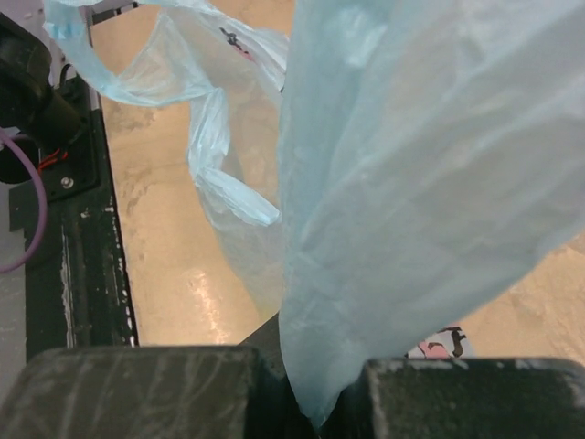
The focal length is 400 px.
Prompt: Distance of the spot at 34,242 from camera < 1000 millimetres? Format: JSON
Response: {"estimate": true}

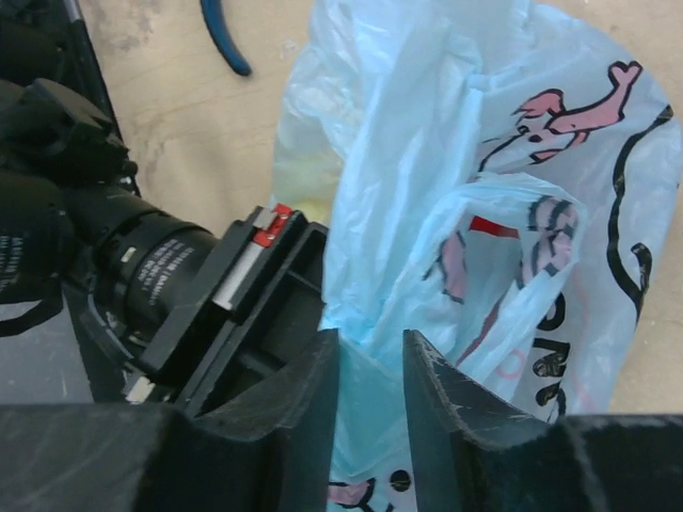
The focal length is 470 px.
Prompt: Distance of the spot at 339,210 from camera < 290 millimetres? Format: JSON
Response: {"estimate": true}

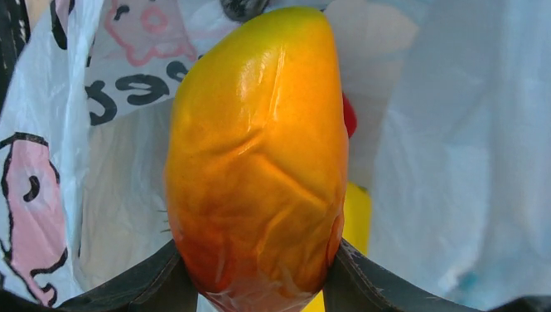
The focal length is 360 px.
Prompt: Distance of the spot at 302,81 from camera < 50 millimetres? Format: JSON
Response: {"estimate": false}

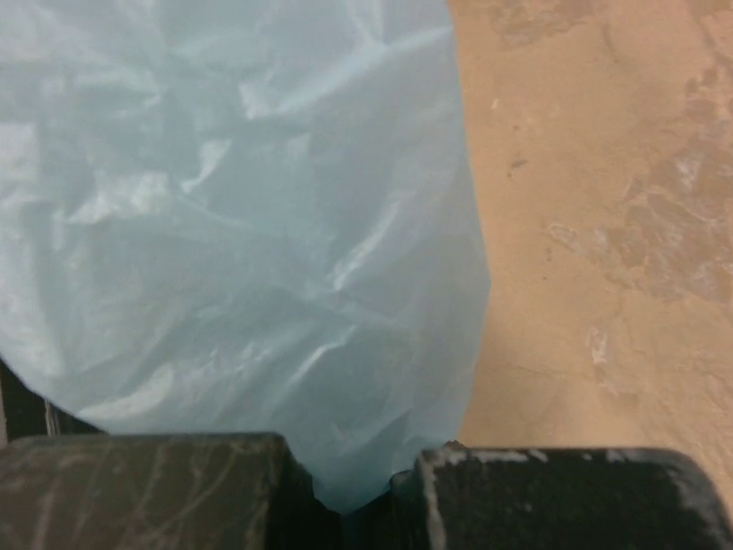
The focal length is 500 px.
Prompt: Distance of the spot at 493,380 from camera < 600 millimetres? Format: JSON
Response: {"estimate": true}

